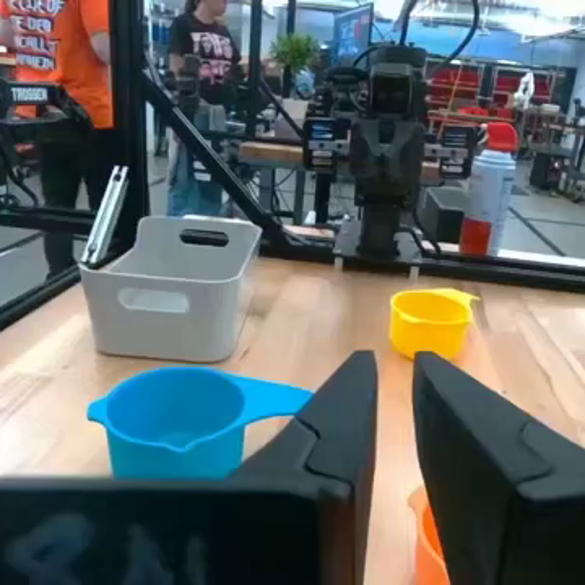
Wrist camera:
To move the yellow cup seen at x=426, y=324 to the centre of the picture, should it be slid left or right? -> left
Which answer, left or right, is the mistaken side of the gripper where the yellow cup sits in the camera view? -> left
